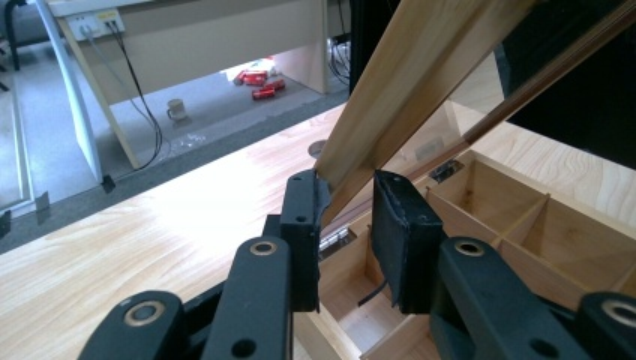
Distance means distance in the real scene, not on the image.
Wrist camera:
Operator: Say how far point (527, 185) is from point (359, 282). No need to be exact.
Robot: Around 7 inches.
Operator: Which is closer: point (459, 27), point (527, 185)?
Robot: Point (459, 27).
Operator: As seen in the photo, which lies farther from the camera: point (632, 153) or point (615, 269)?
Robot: Point (632, 153).
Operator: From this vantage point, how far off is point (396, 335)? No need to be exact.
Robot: Around 8 inches.
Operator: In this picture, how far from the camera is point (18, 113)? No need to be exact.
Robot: Around 83 inches.
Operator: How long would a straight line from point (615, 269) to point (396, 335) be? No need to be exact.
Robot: Around 7 inches.
